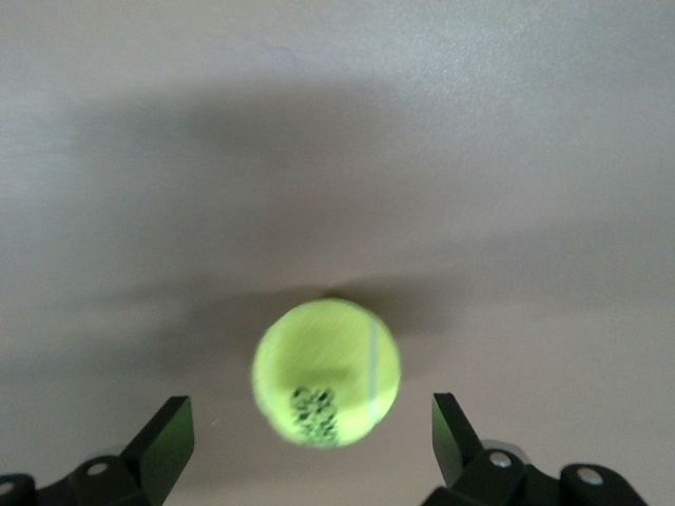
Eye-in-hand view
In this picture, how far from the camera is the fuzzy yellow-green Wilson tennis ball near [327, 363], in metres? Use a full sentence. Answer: Relative to the camera, the fuzzy yellow-green Wilson tennis ball near [327, 363] sits at a depth of 0.174 metres.
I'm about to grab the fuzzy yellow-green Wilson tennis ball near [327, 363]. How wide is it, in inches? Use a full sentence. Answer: The fuzzy yellow-green Wilson tennis ball near [327, 363] is approximately 2.7 inches in width.
